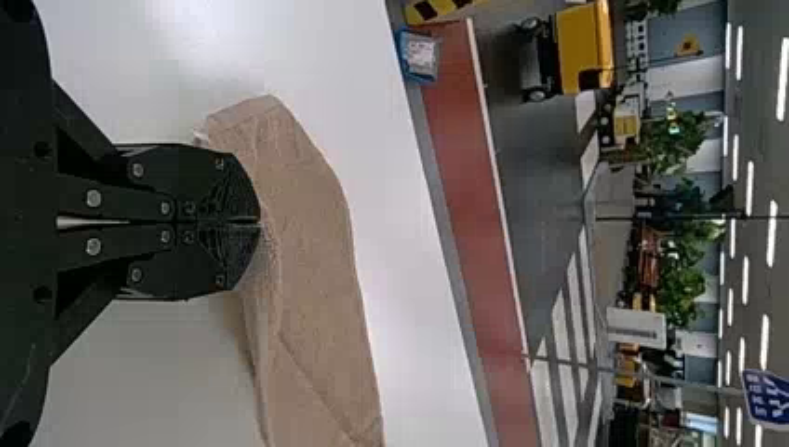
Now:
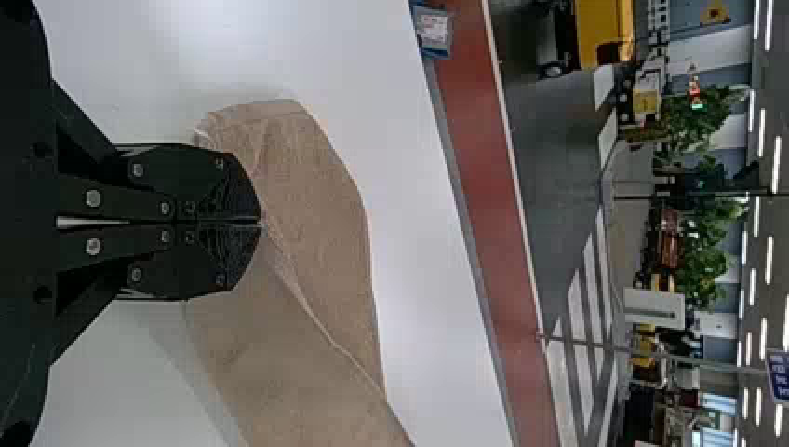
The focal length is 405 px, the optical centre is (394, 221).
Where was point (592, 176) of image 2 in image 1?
[575, 196]
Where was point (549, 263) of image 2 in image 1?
[533, 282]
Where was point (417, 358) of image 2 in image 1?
[398, 379]
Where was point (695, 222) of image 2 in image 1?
[674, 242]
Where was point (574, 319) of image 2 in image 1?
[558, 339]
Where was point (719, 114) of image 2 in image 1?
[695, 139]
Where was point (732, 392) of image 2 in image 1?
[713, 411]
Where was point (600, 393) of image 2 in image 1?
[584, 414]
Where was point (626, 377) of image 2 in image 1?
[610, 397]
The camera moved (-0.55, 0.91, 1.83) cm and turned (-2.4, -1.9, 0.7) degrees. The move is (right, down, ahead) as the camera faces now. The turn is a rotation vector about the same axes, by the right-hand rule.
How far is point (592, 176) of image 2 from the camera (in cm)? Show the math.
Match in image 1: (575, 196)
Lens distortion: small
With the camera's turn undone = (575, 196) rotated by (2.4, 1.9, -0.7) degrees = (592, 176)
Shift in x = 592 - 592 = 0 px, too small to triangulate
Estimated depth ≈ 580.5 cm
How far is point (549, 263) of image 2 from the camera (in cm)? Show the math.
Match in image 1: (533, 282)
Lens distortion: small
With the camera's turn undone = (533, 282) rotated by (2.4, 1.9, -0.7) degrees = (548, 264)
Shift in x = 548 - 549 = -1 px, too small to triangulate
Estimated depth ≈ 400.5 cm
